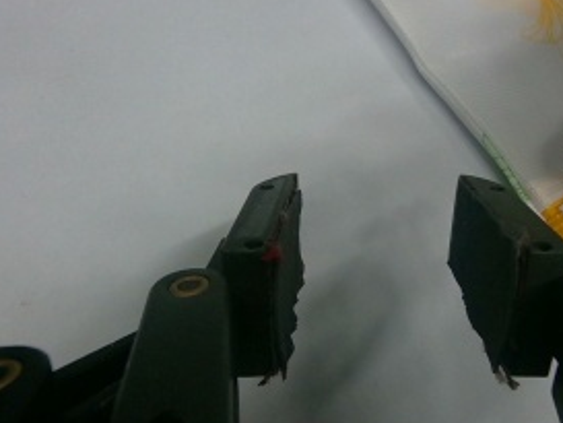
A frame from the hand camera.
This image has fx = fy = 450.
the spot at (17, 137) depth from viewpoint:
15 centimetres
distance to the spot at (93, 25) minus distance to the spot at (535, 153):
3 centimetres
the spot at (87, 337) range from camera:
12 centimetres
